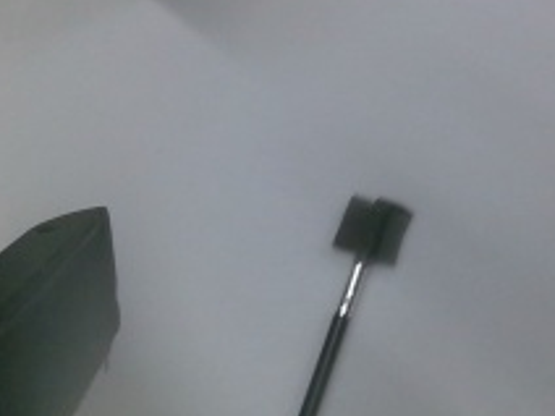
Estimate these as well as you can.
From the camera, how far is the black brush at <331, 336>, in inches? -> 8 inches
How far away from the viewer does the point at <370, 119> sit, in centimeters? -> 24 centimeters
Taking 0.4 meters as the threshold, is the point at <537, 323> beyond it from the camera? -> no
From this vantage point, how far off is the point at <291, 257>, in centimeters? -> 22 centimeters
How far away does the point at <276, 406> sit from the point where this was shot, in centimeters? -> 20 centimeters
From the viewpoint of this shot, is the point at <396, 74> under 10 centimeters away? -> no
